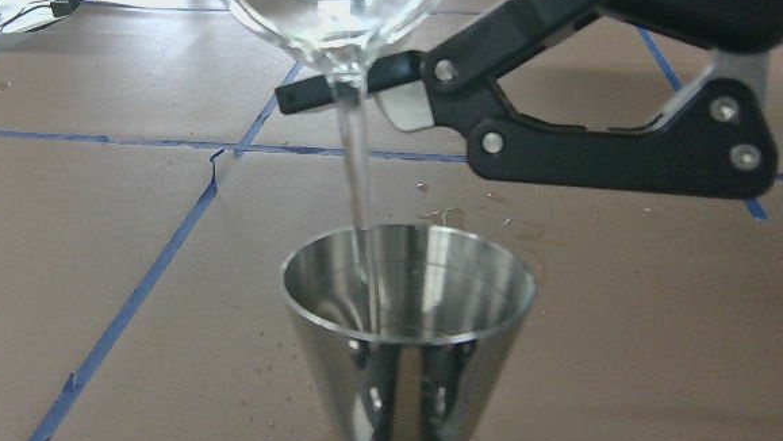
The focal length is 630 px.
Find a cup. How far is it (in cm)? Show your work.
Pixel: (406, 387)
Endpoints: (304, 351), (507, 351)
Span in pixels = 507 - 304 = 203 px
Physical span: about 5.6 cm
Distance from the camera = focal length * physical span / span in pixels = 630 * 5.6 / 203 = 17.4 cm
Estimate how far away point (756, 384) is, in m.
0.316
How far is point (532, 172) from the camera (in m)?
0.143
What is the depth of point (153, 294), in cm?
39.7
